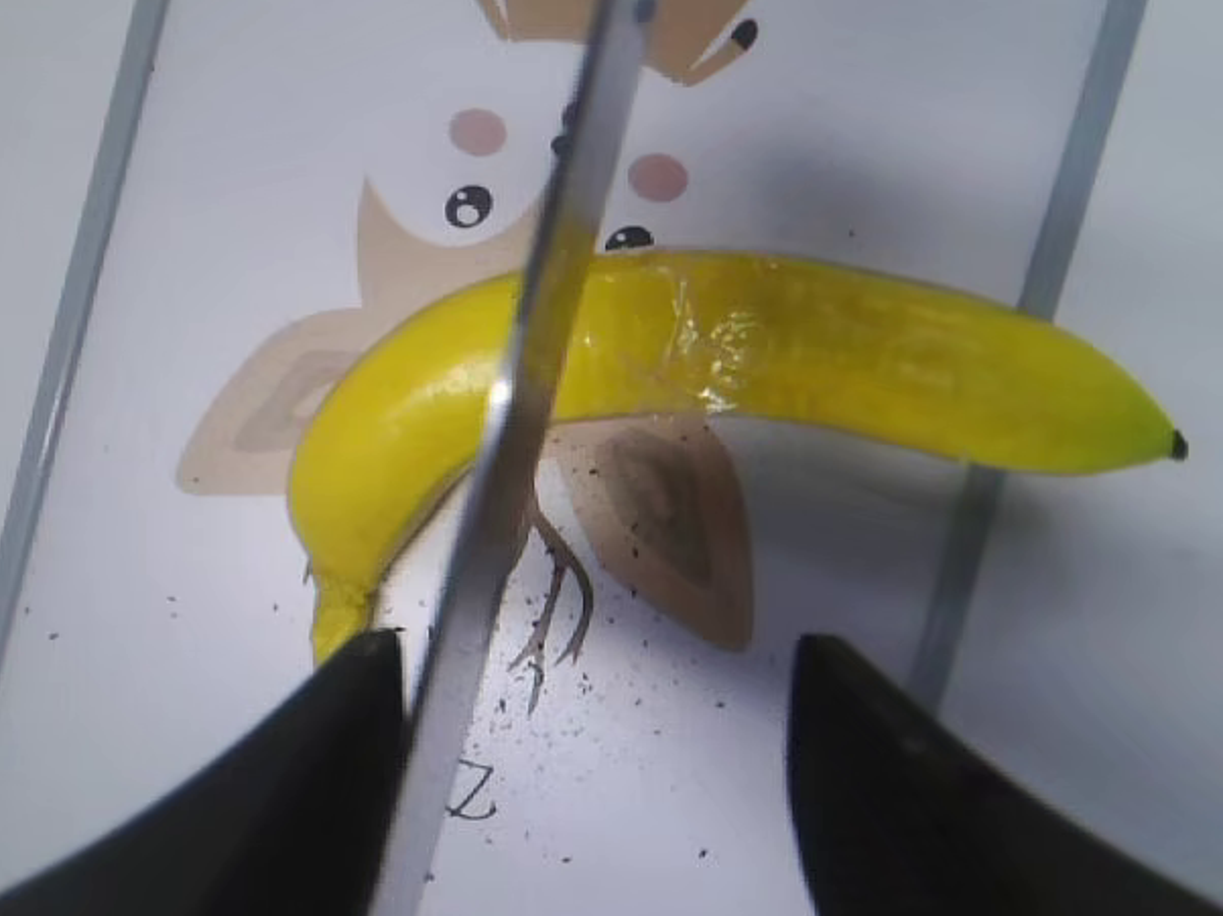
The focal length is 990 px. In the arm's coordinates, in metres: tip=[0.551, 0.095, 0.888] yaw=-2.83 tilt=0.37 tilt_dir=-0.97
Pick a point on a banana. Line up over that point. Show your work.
Banana: pixel (945, 374)
Spot straight below the gripper: (643, 588)
Gap right in the image ≈ 0.059 m
Gap up in the image ≈ 0.046 m
Image right, in the arm's axes = (cos(yaw), sin(yaw)) = (cos(-2.83), sin(-2.83)) = (-0.952, -0.307)
Image up, in the arm's axes = (-sin(yaw), cos(yaw)) = (0.307, -0.952)
Move = gap right × image right + gap up × image up = 0.059 × (-0.952, -0.307) + 0.046 × (0.307, -0.952) = (-0.042, -0.062) m
Goal = tip + move = (0.551, 0.095) + (-0.042, -0.062) = (0.509, 0.033) m
Distance to move = √((-0.042)² + (-0.062)²) = 0.075 m
Lined up to begin with (within 0.02 m)? 0.075 ≥ 0.02, so no
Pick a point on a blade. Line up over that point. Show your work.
Blade: pixel (525, 384)
Spot straight below the gripper: (643, 588)
Gap right in the image ≈ -0.023 m
Gap up in the image ≈ 0.044 m
Image right, in the arm's axes = (cos(yaw), sin(yaw)) = (cos(-2.83), sin(-2.83)) = (-0.952, -0.307)
Image up, in the arm's axes = (-sin(yaw), cos(yaw)) = (0.307, -0.952)
Move = gap right × image right + gap up × image up = -0.023 × (-0.952, -0.307) + 0.044 × (0.307, -0.952) = (0.035, -0.035) m
Goal = tip + move = (0.551, 0.095) + (0.035, -0.035) = (0.586, 0.060) m
Distance to move = √(0.035² + (-0.035)²) = 0.049 m
Lined up to begin with (within 0.02 m)? 0.049 ≥ 0.02, so no
